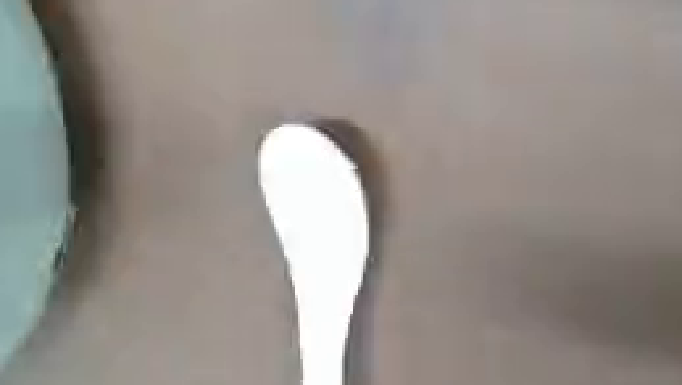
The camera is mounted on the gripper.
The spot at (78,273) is 0.0 inches above the table.
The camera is 10.9 inches above the table.
